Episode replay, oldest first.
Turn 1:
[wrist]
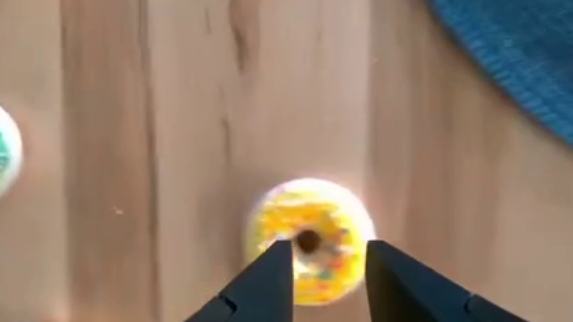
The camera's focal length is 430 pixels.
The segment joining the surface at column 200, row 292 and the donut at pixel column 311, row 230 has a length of 59 millimetres.
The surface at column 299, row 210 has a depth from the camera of 173 millimetres.
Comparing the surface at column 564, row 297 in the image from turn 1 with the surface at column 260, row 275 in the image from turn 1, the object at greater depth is the surface at column 564, row 297 in the image from turn 1.
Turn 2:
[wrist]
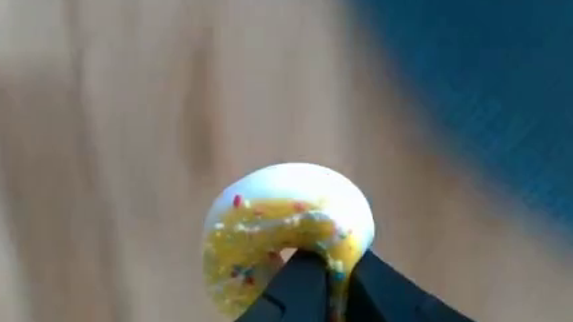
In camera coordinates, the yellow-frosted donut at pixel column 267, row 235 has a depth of 93 millimetres.
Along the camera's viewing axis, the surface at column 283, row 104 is 158 millimetres out.
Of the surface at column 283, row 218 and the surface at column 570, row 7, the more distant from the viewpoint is the surface at column 570, row 7.
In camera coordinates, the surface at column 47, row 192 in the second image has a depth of 171 millimetres.
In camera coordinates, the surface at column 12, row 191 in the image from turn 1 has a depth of 202 millimetres.
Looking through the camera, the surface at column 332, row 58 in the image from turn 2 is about 154 millimetres away.
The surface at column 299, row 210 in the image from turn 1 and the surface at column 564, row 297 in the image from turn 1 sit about 110 millimetres from each other.
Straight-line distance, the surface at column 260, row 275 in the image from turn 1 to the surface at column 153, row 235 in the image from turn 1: 124 millimetres.
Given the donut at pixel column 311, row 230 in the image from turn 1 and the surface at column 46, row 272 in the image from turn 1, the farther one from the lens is the surface at column 46, row 272 in the image from turn 1.
